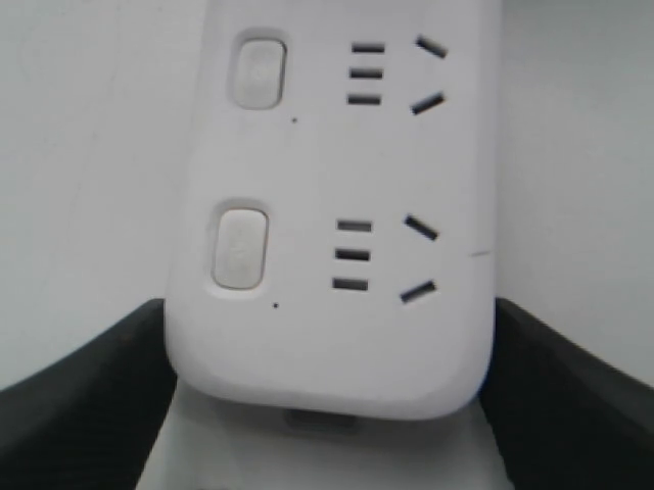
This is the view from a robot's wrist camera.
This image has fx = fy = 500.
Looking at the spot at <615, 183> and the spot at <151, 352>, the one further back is the spot at <615, 183>.
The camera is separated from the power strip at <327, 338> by 10.2 cm.
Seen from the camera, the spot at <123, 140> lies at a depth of 15.1 cm.
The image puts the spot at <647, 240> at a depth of 13.1 cm.
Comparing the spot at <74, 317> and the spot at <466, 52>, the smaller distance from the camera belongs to the spot at <466, 52>.
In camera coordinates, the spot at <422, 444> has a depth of 12.6 cm.
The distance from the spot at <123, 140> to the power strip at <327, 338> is 9.2 cm.
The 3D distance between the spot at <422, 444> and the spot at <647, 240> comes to 7.8 cm.
